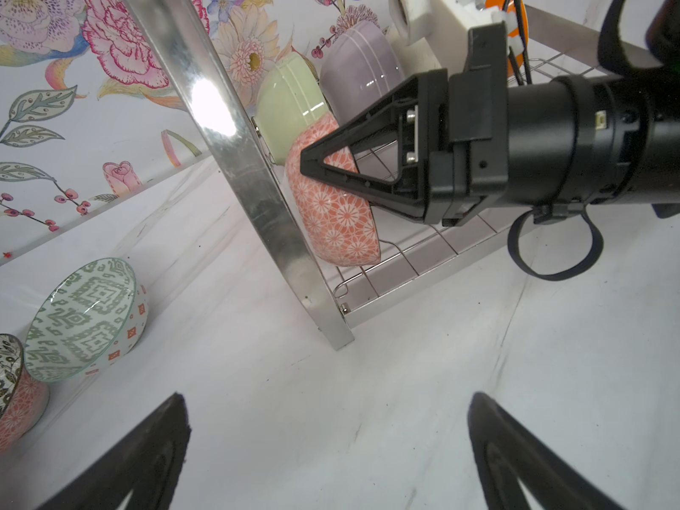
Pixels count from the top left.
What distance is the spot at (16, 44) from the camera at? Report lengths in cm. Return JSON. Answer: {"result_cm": 31.5}
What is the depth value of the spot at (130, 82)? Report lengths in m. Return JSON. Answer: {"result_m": 0.387}
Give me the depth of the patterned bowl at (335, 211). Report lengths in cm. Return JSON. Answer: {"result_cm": 19.1}
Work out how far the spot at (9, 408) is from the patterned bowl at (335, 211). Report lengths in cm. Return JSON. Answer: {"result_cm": 33.2}
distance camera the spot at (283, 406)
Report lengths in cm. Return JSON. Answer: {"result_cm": 25.5}
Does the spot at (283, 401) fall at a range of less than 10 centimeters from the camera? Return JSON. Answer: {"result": false}
